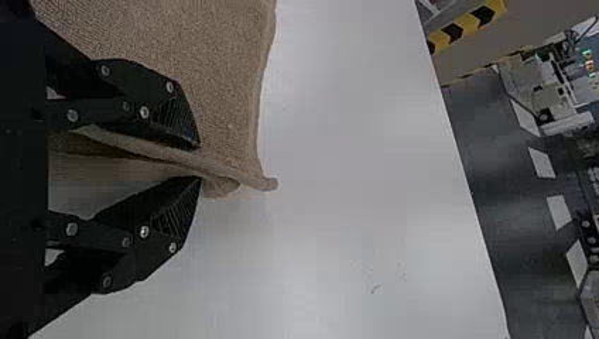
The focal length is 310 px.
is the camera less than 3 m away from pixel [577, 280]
No
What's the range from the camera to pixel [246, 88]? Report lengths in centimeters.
24.3 cm.
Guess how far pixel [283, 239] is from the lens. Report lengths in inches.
Roughly 9.1 in.
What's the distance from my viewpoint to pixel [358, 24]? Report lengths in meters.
0.417 m, roughly.
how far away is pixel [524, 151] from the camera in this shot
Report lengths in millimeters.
The camera is 5206 mm from pixel [524, 151].
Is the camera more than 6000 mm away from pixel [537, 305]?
No
